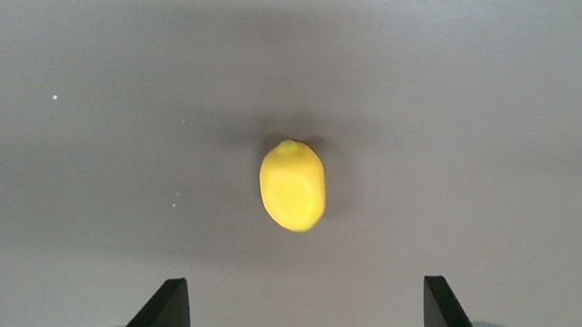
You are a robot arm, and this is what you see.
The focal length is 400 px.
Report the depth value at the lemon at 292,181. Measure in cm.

35.9

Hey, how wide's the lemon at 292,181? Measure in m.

0.058

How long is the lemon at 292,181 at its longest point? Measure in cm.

8.6

